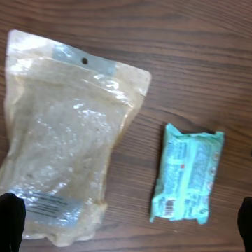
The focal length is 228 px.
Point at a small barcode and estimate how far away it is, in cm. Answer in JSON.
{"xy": [168, 206], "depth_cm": 28.9}
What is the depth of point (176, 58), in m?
0.292
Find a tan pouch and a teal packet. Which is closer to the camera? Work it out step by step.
Tan pouch: pixel (62, 154), depth ~ 24.4 cm
Teal packet: pixel (188, 173), depth ~ 28.3 cm
Comparison: 24.4 < 28.3
Answer: tan pouch
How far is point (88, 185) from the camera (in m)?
0.253
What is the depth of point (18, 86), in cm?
24.0
